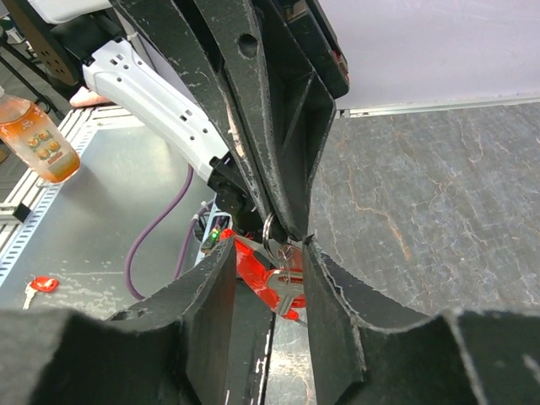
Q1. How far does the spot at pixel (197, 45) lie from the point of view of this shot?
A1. Roughly 5.7 inches.

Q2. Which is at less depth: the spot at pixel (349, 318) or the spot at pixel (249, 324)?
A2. The spot at pixel (349, 318) is in front.

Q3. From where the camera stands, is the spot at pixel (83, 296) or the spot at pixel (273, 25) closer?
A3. The closer one is the spot at pixel (273, 25).

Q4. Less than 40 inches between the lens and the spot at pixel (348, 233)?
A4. yes

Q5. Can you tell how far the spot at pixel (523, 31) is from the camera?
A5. Looks like 22.8 inches.

